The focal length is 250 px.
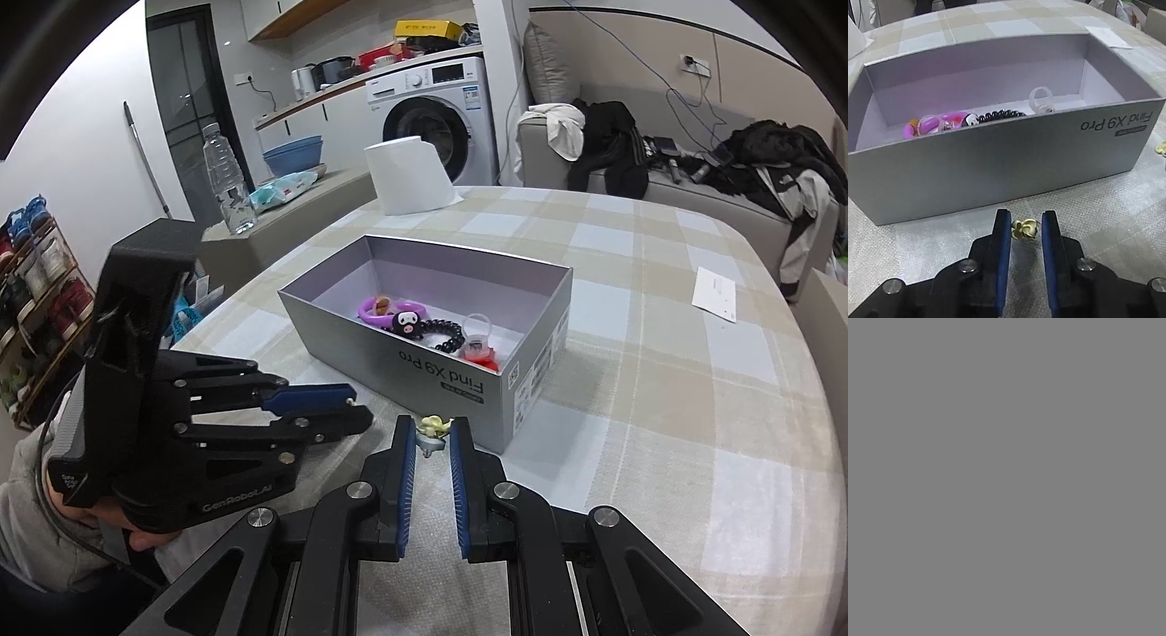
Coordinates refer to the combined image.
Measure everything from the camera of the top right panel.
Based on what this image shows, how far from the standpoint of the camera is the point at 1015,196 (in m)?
0.146

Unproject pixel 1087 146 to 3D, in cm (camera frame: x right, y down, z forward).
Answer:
(4.3, -0.7, 12.5)

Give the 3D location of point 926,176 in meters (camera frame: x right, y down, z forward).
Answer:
(-0.038, 0.008, 0.111)

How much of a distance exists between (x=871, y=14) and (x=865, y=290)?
124.6 centimetres

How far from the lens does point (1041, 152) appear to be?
0.118 meters

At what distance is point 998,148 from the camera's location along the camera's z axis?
0.355 feet

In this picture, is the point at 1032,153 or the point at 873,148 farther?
the point at 1032,153

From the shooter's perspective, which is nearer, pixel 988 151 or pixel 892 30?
pixel 988 151

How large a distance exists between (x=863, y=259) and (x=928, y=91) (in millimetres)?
126

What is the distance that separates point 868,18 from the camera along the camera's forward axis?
38.31 inches

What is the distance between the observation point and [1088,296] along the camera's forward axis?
66 millimetres

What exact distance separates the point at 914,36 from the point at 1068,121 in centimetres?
35.8

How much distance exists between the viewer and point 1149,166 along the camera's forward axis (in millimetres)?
163

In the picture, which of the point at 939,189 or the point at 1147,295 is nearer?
the point at 1147,295

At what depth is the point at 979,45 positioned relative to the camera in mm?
161

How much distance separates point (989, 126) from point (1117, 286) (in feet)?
0.246

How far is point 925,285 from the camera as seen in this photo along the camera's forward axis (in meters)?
0.074
